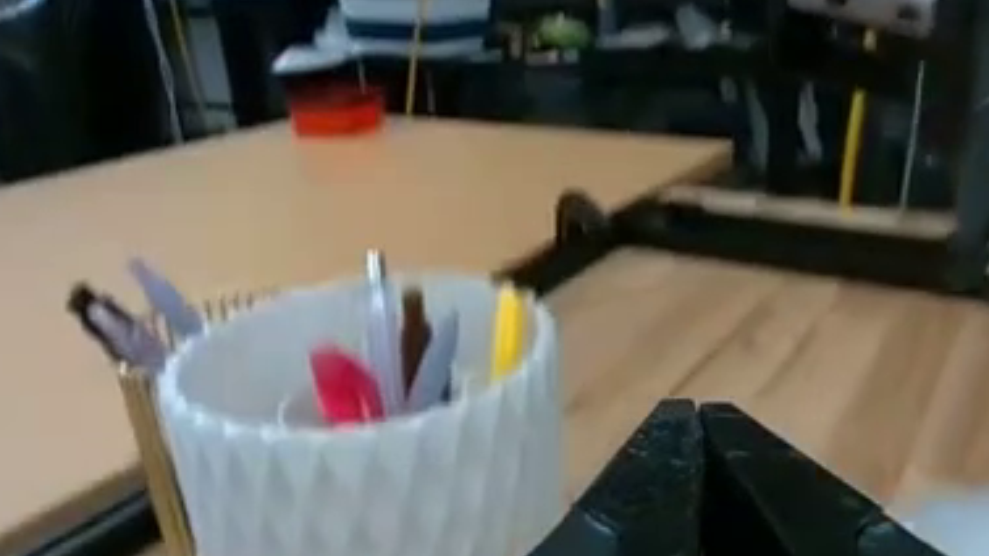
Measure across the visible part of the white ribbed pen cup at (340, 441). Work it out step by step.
Physical size ≈ 10.8 cm
Opposite edges: (173, 447), (561, 435)
Size in the image = √((561 − 173)² + (447 − 435)²) = 388 px
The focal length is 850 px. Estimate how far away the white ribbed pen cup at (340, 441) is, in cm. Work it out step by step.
Distance = focal length × physical size ÷ size in the image = 850 × 10.8 ÷ 388 = 23.7 cm
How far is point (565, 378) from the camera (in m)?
0.498
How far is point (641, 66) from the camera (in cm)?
215.8
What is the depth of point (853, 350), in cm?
52.0
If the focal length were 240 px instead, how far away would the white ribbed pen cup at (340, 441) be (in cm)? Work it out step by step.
Distance = focal length × physical size ÷ size in the image = 240 × 10.8 ÷ 388 = 6.7 cm
